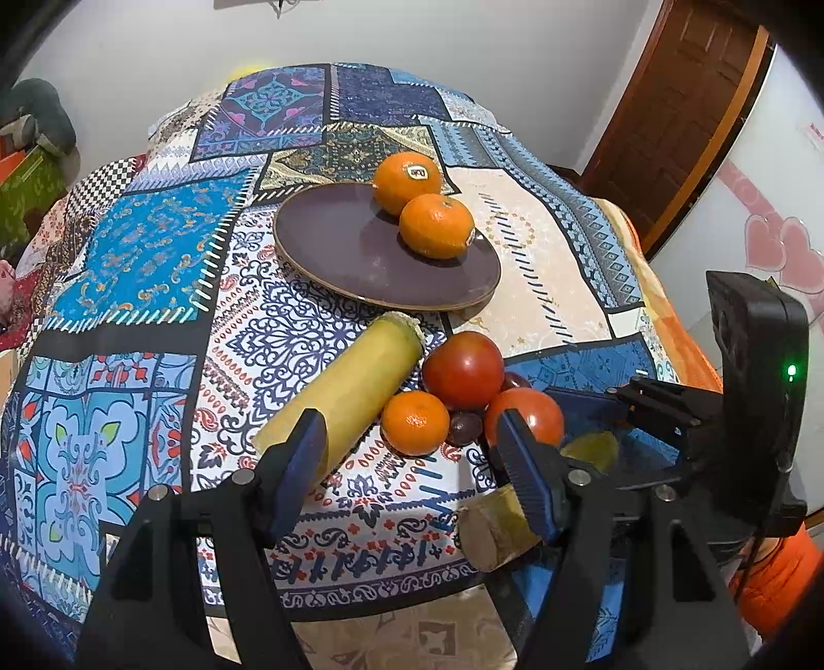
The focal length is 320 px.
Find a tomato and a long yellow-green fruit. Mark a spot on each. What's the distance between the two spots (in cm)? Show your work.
Tomato: pixel (539, 410), depth ≈ 15.5 cm
Long yellow-green fruit: pixel (359, 382), depth ≈ 15.3 cm
Offset across the image ≈ 9.5 cm
Depth offset = 15.5 − 15.3 = 0.2 cm
Total distance = √(offset across the image² + depth offset²) = √(9.5² + 0.2²) = 9.5 cm
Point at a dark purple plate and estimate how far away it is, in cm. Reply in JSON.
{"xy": [333, 231], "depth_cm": 25.5}
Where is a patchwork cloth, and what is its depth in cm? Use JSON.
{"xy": [175, 329], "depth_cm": 17.2}
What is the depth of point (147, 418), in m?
0.13
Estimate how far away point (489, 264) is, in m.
0.27
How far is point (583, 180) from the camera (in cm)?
186.3
